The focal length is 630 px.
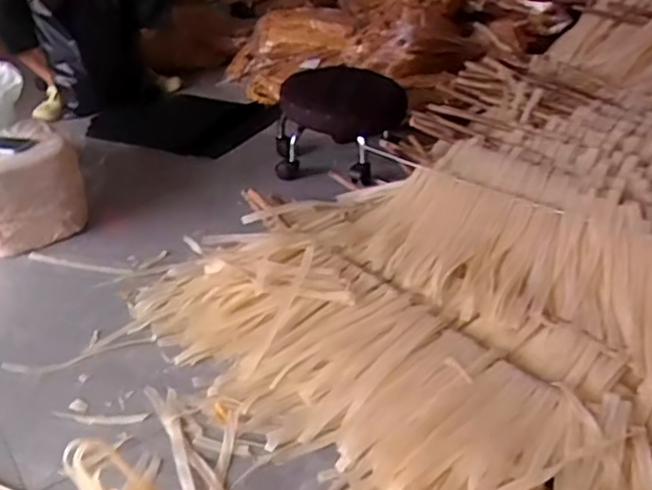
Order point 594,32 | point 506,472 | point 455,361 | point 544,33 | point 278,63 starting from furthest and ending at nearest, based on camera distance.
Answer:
point 278,63, point 544,33, point 594,32, point 455,361, point 506,472

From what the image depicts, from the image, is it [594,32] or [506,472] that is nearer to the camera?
[506,472]

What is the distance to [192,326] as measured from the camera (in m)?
1.138

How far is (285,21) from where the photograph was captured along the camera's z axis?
2.377 m

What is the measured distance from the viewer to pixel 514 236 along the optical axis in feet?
3.806

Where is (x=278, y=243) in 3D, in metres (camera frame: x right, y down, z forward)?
(-0.097, -0.004, 1.260)

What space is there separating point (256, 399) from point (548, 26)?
1.733m

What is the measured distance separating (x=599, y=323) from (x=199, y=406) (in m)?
0.626

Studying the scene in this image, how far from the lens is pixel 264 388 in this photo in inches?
39.49

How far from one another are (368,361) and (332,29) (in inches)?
67.46

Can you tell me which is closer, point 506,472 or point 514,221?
point 506,472

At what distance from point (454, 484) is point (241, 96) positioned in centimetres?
190.1

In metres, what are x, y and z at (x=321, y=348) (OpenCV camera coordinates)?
(-0.008, 0.169, 1.035)

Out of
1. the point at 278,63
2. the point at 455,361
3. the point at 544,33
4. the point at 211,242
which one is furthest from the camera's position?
the point at 278,63

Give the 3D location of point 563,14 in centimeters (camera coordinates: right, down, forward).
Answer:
(76.0, -74.0, 209.3)

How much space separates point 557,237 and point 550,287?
106mm

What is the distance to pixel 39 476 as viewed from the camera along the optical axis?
868 mm

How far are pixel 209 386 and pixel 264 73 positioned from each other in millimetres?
1601

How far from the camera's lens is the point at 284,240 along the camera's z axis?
127.6 centimetres

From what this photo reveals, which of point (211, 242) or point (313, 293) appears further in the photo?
point (211, 242)

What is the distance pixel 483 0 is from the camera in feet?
7.390

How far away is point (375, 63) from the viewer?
195.4 centimetres

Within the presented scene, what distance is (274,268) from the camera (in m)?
1.207
